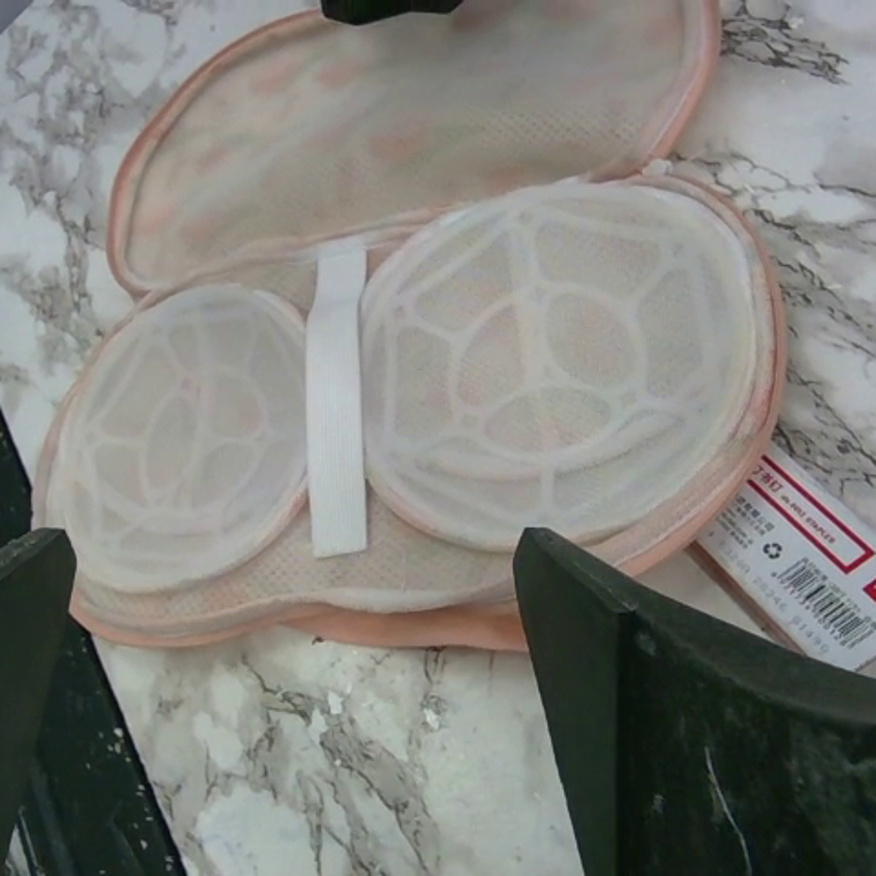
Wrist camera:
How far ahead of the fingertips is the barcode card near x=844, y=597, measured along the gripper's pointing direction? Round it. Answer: 2 cm.
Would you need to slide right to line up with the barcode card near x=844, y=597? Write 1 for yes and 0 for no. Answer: 1
